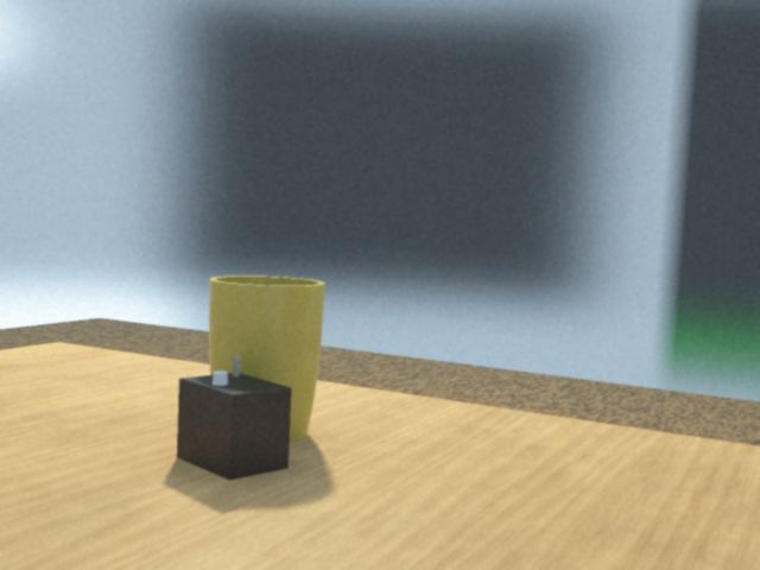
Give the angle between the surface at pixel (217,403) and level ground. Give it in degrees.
90 deg
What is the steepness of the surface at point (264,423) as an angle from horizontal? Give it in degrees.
90 deg
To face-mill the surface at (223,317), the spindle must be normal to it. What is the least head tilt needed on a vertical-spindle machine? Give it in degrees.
89 deg
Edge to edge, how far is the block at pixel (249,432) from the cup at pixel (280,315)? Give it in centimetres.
0.6cm
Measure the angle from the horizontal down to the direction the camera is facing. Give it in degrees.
5 deg
